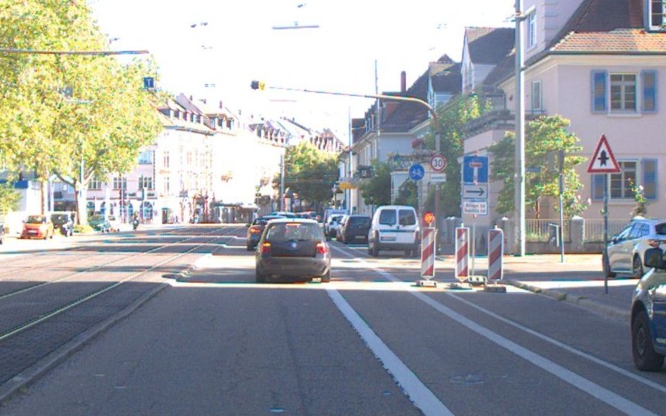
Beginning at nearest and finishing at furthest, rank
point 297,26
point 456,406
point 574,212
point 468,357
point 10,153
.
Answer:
point 456,406 < point 468,357 < point 297,26 < point 574,212 < point 10,153

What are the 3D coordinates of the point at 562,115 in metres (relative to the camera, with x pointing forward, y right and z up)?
(46.65, 8.44, 3.25)

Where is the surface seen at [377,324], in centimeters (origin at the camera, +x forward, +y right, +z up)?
(1809, 63, -159)

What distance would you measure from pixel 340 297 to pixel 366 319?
461 cm

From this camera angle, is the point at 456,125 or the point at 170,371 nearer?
the point at 170,371

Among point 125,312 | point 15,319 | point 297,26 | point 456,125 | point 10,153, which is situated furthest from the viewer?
point 10,153

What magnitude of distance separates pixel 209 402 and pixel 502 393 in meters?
2.66

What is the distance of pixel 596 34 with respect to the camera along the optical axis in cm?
4693

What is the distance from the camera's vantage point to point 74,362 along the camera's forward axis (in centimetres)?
1283

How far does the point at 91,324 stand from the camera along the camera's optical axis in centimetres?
1639

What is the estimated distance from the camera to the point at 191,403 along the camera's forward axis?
10.2m

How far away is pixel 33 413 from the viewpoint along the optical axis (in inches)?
381

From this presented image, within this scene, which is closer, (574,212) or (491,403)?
(491,403)

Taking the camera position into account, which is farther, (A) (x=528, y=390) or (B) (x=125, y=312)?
(B) (x=125, y=312)

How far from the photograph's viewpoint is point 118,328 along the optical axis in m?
16.8

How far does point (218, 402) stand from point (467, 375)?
307 cm

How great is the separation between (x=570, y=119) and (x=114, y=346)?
34339mm

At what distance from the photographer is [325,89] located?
44861mm

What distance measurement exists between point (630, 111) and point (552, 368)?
116ft

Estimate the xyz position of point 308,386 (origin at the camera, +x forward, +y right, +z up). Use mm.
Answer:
(11412, -229, -1542)

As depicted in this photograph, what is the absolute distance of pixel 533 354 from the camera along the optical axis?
1444cm

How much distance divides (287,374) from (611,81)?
1450 inches

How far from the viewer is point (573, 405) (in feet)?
34.3
